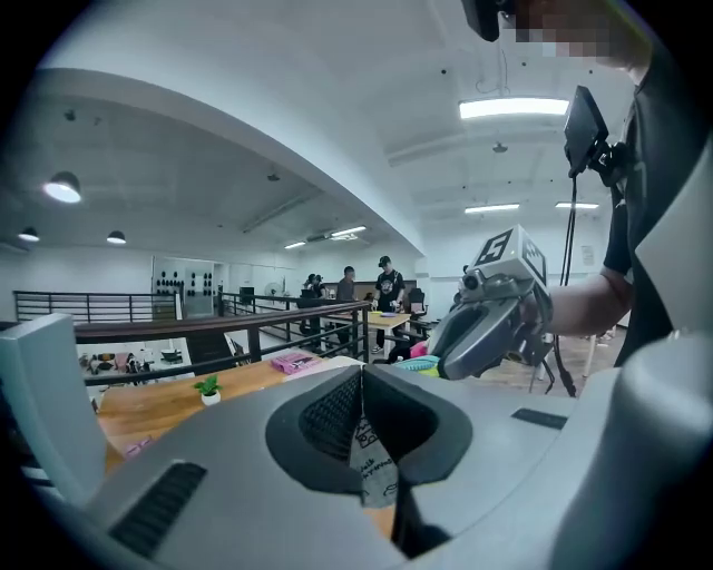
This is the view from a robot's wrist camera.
- The point at (392,331) — depth?
A: 6.7 feet B: 10.0 feet C: 4.5 feet
- A
- depth of the point at (426,185)
A: 10.8 feet B: 5.0 feet
- A
- Guess how far the point at (247,212) is from the lens.
A: 13.5 feet B: 6.4 feet C: 60.0 feet D: 28.5 feet
- A
- distance from camera to the point at (410,234)?
A: 49.7 feet B: 18.7 feet C: 30.5 feet D: 11.5 feet
- D
- At what distance from the camera does the point at (230,165) appear?
A: 16.2 feet B: 7.5 feet
- B
- From where this photo was taken, how far away is the point at (285,149)?
A: 5.0 feet B: 3.2 feet
- B
- How far off is the point at (426,185) from the point at (285,149)?
A: 10.8 feet B: 5.7 feet C: 3.0 feet
- A
